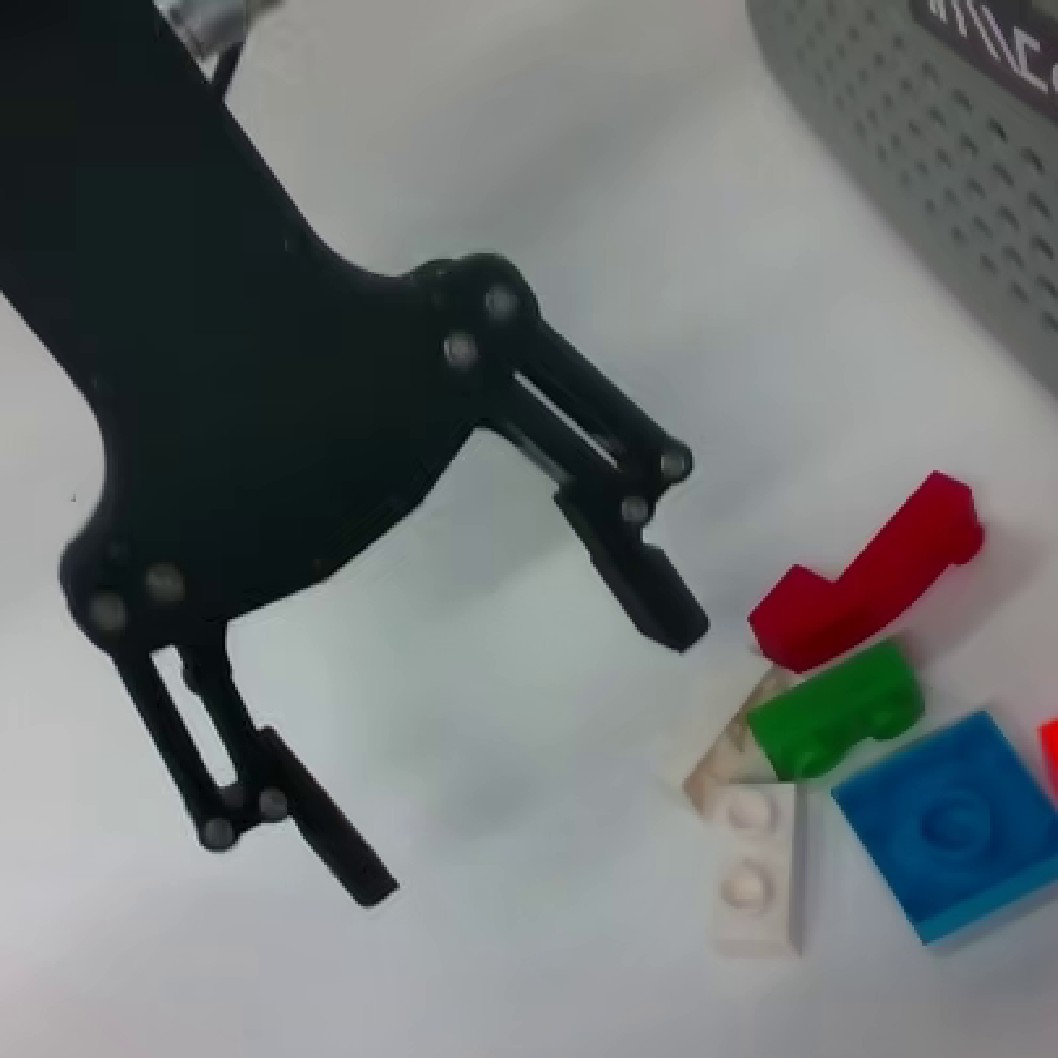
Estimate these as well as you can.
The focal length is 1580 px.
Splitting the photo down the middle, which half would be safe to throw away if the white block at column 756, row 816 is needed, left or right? left
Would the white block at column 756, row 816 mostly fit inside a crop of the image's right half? yes
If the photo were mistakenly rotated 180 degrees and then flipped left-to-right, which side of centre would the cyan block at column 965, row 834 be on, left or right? right
